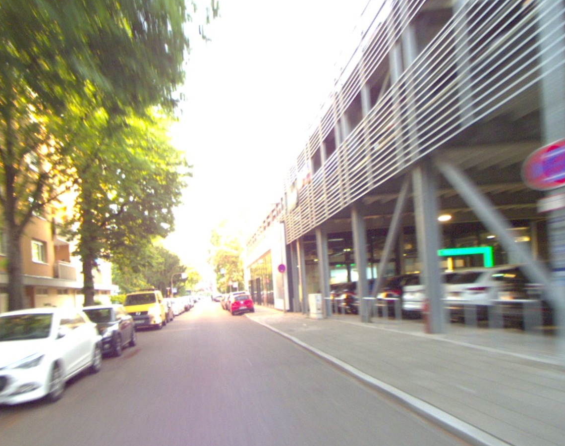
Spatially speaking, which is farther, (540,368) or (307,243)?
(307,243)

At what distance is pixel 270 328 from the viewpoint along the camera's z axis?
18770 mm

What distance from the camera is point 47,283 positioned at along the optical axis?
23.3m

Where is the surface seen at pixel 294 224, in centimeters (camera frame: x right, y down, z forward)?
(36, 18, 2700)

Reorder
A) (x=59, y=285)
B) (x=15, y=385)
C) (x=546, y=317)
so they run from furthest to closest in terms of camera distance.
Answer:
(x=59, y=285), (x=546, y=317), (x=15, y=385)

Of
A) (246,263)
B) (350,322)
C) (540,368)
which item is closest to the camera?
(540,368)

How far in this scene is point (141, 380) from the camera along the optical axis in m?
8.27

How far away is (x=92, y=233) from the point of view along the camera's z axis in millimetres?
21997

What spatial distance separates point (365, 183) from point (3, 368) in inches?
523

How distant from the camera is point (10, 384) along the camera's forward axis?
17.6ft

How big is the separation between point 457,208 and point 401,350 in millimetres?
14668

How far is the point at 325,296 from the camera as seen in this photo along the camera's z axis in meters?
21.8

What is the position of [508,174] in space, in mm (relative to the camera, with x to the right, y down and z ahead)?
(7746, -1528, 18250)

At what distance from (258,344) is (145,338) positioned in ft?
20.0

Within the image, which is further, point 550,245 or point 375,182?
point 550,245

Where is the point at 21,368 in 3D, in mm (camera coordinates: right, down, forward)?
(-3697, 2008, 5588)

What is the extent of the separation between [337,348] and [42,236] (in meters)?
21.0

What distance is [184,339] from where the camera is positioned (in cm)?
1560

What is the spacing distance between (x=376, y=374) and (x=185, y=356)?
533 centimetres

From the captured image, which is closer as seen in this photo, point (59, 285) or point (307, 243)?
point (59, 285)

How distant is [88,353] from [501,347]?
27.5 ft

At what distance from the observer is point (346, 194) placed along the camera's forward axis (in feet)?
57.6

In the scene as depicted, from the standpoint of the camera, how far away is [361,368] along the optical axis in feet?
28.2
